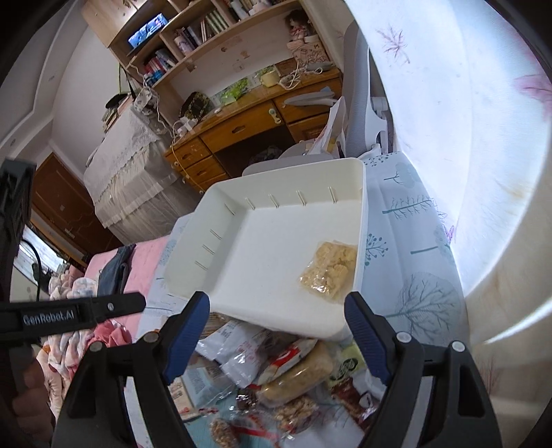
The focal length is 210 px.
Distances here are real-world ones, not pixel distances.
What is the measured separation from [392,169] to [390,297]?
0.249m

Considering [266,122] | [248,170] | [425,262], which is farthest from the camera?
[266,122]

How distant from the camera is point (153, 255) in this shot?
2.756ft

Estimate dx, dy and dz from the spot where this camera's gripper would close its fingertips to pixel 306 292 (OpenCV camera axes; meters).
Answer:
(0.041, 0.041, 0.161)

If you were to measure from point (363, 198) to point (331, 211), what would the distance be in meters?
0.126

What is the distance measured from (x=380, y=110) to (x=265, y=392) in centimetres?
71.6

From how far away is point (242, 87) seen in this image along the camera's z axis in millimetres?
1214

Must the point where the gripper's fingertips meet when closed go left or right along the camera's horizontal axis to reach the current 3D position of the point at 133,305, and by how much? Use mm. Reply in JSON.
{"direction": "left", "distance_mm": 116}

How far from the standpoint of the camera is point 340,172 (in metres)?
0.307

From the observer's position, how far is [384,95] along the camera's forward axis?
0.481m

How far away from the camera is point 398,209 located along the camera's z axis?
29.7 centimetres

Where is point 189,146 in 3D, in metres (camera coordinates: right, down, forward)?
(-0.542, -0.557, 1.137)

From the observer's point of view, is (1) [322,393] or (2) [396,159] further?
(2) [396,159]

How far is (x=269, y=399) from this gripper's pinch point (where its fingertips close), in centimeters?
14.7

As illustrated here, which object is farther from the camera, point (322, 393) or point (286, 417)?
point (322, 393)

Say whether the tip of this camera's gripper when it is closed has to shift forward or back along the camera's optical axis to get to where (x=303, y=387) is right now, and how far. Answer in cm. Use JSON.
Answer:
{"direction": "forward", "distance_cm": 4.7}

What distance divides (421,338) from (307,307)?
0.158 metres

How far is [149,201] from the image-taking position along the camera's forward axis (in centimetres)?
145.6

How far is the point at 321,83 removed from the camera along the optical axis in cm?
74.2

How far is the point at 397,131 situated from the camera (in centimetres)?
32.6

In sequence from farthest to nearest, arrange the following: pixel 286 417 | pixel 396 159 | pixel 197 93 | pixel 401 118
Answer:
pixel 197 93, pixel 396 159, pixel 401 118, pixel 286 417

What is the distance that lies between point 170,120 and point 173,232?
1.140 metres

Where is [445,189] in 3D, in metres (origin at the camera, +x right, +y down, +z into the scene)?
(0.230, -0.066, 0.215)

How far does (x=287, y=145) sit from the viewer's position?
1.483 meters

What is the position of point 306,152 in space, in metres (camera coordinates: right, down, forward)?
(0.121, -0.354, 0.827)

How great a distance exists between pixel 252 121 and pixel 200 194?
2.675 feet

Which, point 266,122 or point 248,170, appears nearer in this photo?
point 248,170
